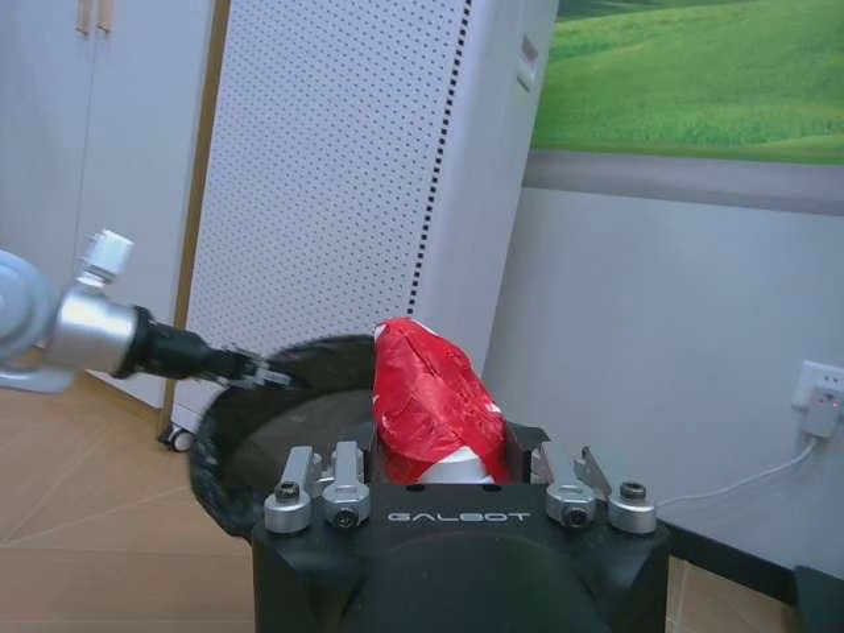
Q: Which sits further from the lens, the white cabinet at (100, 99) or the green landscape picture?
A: The white cabinet
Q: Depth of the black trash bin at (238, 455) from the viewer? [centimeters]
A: ~53.5 cm
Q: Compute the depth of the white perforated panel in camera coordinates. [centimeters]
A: ~84.1 cm
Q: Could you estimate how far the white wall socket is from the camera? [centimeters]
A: ~89.9 cm
